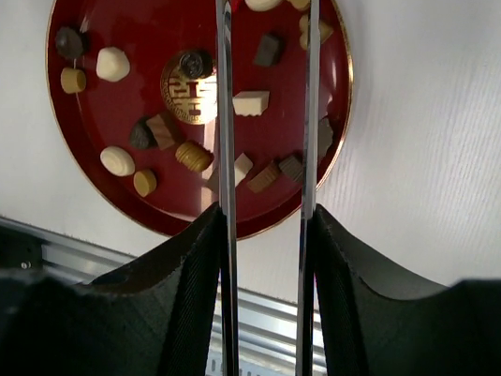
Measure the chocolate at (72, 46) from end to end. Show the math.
Actual size ~ 3.0 cm
Endpoints: (72, 27), (72, 59)
Apparent size = 59 - 27 = 32 px
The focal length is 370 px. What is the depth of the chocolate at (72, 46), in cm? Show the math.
Distance from the camera = focal length * actual size / apparent size = 370 * 3.0 / 32 = 34.7 cm
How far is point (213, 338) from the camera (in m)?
0.106
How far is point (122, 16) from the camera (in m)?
0.351
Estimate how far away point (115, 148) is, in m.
0.385
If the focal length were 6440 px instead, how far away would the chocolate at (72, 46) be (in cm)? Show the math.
Distance from the camera = focal length * actual size / apparent size = 6440 * 3.0 / 32 = 603.8 cm
